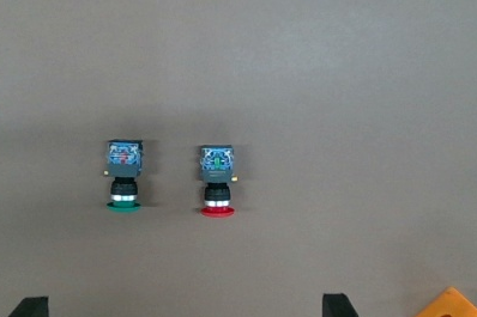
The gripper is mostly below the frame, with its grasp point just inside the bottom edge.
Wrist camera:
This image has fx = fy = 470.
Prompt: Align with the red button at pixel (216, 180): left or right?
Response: right

